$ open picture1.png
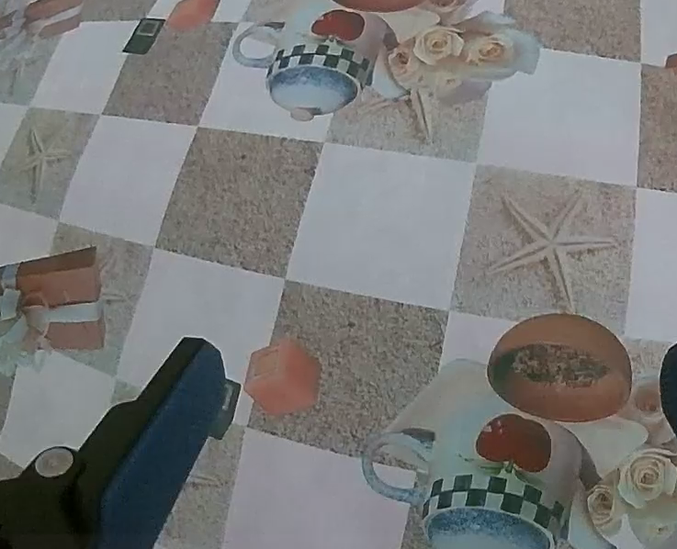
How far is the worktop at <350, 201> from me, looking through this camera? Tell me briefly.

Around 0.229 metres.

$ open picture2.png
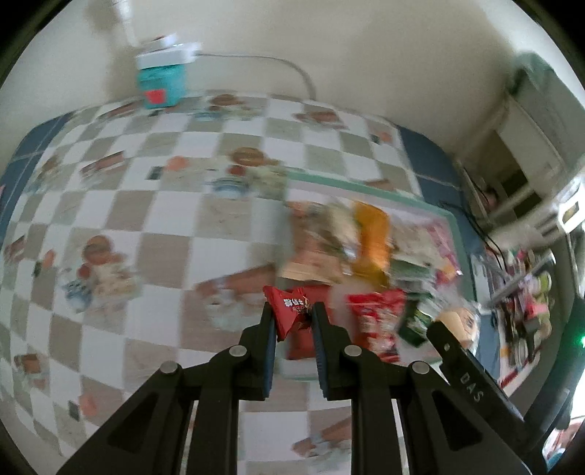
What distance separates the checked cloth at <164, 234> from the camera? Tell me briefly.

Looks like 0.230 metres.

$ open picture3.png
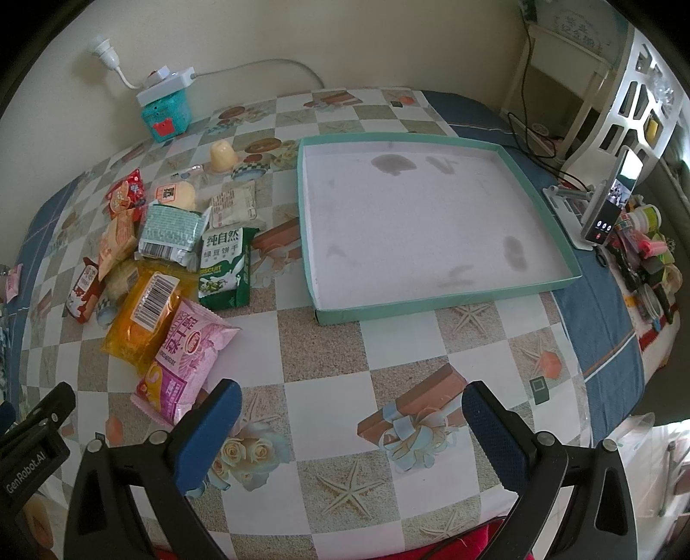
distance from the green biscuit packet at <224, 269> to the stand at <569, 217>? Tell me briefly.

About 0.460 metres, straight-line.

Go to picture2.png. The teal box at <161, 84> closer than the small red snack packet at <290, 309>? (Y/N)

N

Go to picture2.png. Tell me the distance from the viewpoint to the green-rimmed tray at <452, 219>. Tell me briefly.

It's about 0.314 metres away.

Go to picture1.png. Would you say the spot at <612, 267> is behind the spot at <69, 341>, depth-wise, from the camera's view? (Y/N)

N

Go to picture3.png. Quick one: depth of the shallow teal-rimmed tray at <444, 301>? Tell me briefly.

It's 0.208 metres away.

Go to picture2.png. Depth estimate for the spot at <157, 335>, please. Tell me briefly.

It's about 0.188 metres away.

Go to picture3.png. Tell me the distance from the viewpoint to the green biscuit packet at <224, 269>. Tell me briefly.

It's 0.201 metres away.

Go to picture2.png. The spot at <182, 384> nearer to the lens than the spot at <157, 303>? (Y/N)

Y

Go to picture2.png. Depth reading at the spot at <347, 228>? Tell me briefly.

0.216 metres.

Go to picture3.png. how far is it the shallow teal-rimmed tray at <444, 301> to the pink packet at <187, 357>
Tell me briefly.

0.203 metres

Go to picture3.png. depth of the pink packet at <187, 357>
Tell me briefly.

The pink packet at <187, 357> sits about 0.161 metres away.

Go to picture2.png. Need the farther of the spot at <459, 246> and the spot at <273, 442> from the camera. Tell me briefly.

I think the spot at <459, 246>.

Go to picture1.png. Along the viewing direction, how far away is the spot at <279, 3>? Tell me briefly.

0.268 metres or so.

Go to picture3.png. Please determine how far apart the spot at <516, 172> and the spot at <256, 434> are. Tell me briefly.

They're about 0.424 metres apart.

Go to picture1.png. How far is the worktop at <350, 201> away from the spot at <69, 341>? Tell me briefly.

Around 0.150 metres, point to point.

